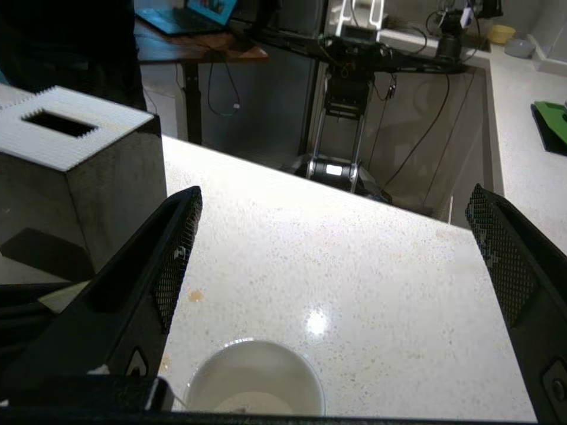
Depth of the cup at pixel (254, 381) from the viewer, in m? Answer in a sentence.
From the viewpoint of this photo, the cup at pixel (254, 381) is 0.270 metres away.
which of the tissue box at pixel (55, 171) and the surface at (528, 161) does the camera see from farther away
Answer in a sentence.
When the tissue box at pixel (55, 171) and the surface at (528, 161) are compared by camera distance, the farther is the surface at (528, 161).
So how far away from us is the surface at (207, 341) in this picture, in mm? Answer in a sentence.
The range from the camera to the surface at (207, 341) is 381 millimetres.
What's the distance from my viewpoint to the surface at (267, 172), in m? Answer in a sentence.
The surface at (267, 172) lies at roughly 0.630 metres from the camera.
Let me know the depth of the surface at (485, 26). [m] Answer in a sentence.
The estimated depth of the surface at (485, 26) from the camera is 1.666 metres.
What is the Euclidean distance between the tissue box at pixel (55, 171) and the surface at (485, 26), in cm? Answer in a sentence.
The distance separating the tissue box at pixel (55, 171) and the surface at (485, 26) is roughly 190.6 centimetres.
